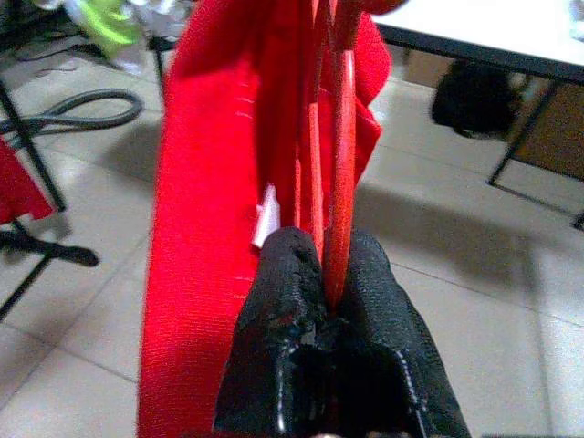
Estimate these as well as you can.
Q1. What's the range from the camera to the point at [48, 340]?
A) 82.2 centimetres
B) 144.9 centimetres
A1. A

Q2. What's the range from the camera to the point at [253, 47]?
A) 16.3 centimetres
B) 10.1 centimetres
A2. A

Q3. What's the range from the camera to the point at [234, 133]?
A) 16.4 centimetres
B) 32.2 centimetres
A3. A

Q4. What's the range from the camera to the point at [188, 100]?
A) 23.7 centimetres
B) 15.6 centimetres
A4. B

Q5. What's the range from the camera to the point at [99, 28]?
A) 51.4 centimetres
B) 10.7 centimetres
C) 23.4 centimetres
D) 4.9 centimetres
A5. A

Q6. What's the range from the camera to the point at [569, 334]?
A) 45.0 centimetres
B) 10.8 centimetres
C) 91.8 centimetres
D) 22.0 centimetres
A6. C

